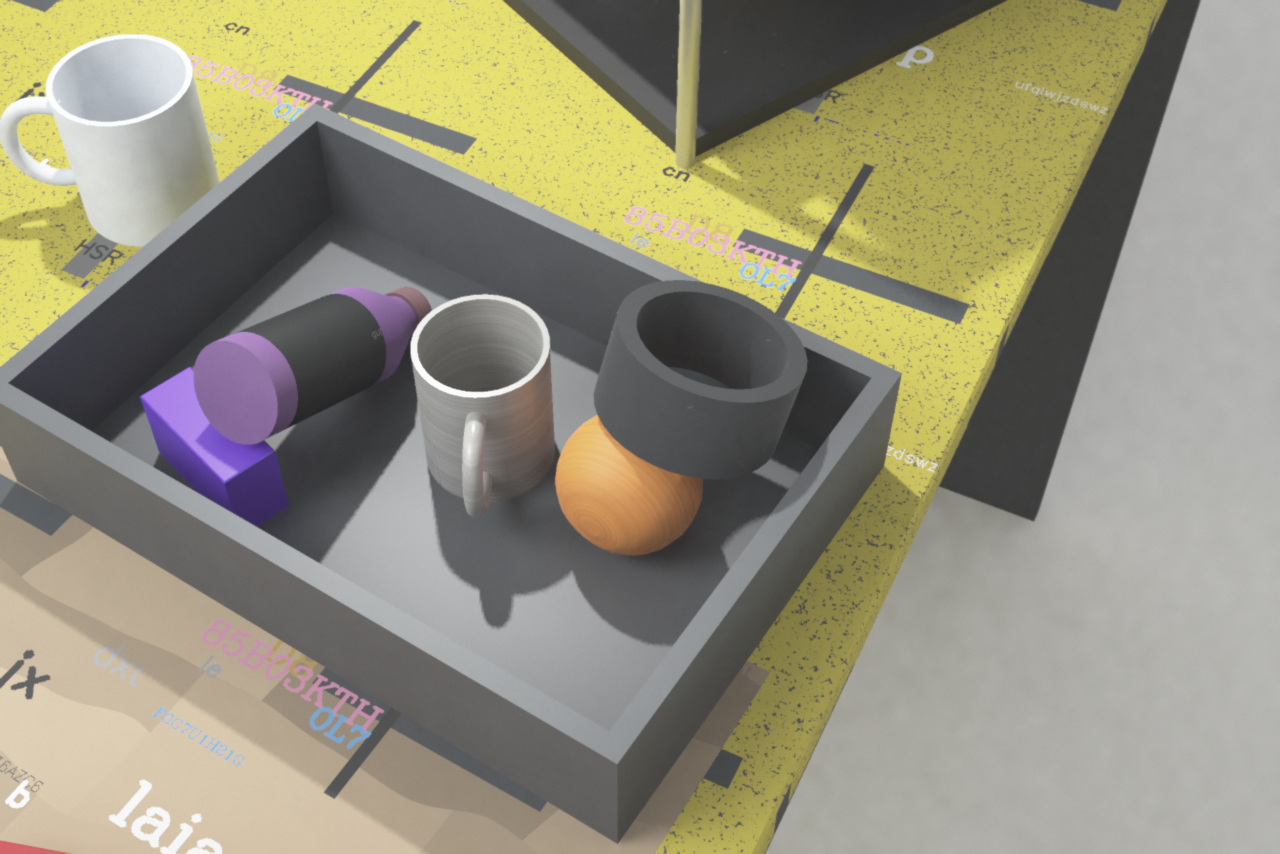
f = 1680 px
Input: farther from camera: the spot at (x=267, y=576) or the mug at (x=129, y=155)?
Output: The more distant is the mug at (x=129, y=155).
Input: farther from camera: the spot at (x=653, y=31) or the block at (x=213, y=454)?
Output: The more distant is the spot at (x=653, y=31).
Input: farther from camera: the spot at (x=994, y=826) or the spot at (x=744, y=406)?
Output: The more distant is the spot at (x=994, y=826).
Input: farther from camera: the bottle at (x=304, y=360) or the spot at (x=558, y=151)?
Output: The more distant is the spot at (x=558, y=151).
Input: farther from camera: the spot at (x=76, y=353) or the spot at (x=1233, y=825)?
Output: The more distant is the spot at (x=1233, y=825).
Input: How far would I have to move to get from the block at (x=213, y=454) to the spot at (x=994, y=826) in a straight line? Roughly is fine.
Output: Roughly 1096 mm in a straight line.
Input: What distance is there between the mug at (x=129, y=155) and the spot at (x=267, y=576)? Roughly is fine.
Output: Just about 301 mm.
